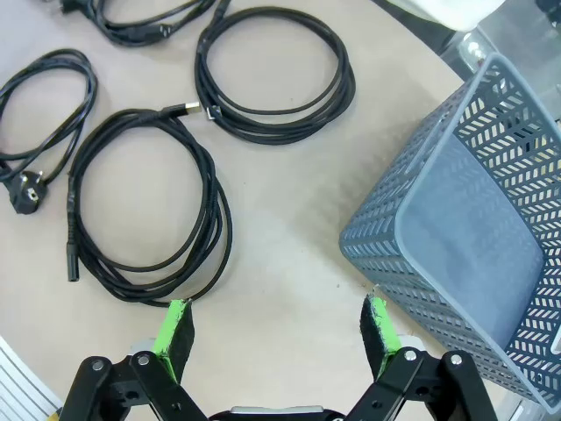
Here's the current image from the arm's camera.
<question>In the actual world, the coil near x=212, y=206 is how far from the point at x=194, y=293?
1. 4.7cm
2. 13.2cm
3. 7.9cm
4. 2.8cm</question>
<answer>3</answer>
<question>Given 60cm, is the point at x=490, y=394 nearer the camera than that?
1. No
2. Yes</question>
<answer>2</answer>
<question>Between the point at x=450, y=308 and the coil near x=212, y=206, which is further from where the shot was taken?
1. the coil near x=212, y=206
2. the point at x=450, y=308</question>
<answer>1</answer>
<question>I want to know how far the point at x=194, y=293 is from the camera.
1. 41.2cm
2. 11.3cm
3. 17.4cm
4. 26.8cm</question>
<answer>4</answer>
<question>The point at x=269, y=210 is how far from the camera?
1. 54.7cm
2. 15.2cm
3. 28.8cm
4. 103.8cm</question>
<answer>3</answer>
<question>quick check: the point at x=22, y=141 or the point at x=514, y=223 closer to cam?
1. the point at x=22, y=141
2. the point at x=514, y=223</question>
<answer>1</answer>
